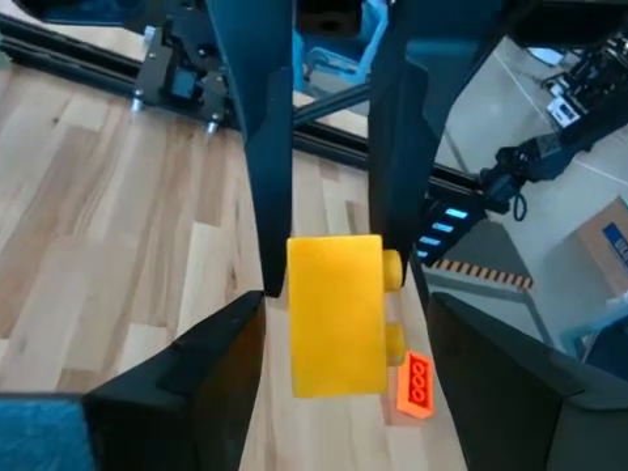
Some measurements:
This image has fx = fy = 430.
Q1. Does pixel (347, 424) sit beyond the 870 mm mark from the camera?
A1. no

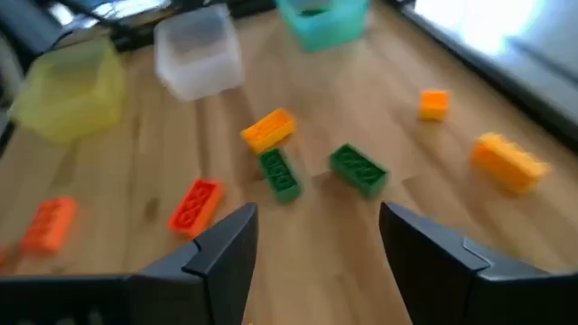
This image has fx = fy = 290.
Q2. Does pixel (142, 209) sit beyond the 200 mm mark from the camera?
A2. yes

